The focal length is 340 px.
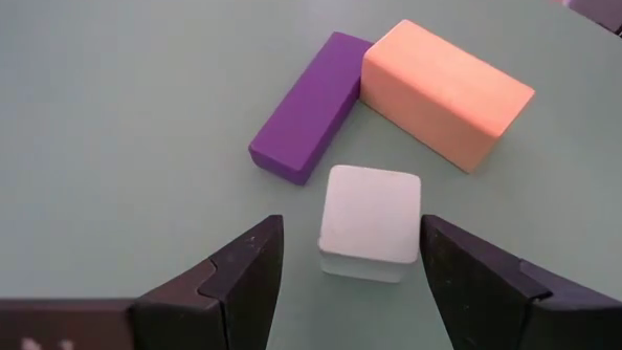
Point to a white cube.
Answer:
(371,221)

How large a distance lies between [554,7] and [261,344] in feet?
0.699

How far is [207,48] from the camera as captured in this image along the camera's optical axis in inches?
7.00

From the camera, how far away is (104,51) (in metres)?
0.181

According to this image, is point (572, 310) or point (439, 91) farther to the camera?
point (439, 91)

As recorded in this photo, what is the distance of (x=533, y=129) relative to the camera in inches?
5.70

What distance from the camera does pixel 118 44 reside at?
0.183 metres

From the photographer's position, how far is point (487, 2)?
18.0 cm

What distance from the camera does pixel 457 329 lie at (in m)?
0.083

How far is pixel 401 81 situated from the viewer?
127 mm

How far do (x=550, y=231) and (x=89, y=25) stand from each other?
24.7 centimetres

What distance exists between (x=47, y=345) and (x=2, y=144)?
0.551 feet

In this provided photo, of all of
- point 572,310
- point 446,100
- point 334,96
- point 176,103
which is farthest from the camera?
point 176,103

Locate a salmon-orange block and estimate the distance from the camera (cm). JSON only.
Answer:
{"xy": [450, 90], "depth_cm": 12.2}

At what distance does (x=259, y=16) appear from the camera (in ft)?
0.611

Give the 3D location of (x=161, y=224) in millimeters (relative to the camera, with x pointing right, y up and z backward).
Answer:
(-59, -20, -136)

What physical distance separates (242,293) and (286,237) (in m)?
0.063

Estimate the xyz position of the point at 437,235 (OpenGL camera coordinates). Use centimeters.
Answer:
(3.5, -1.7, -9.2)

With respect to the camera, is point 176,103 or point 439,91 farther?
point 176,103

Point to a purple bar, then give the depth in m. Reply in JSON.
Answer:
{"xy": [309, 105], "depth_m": 0.141}
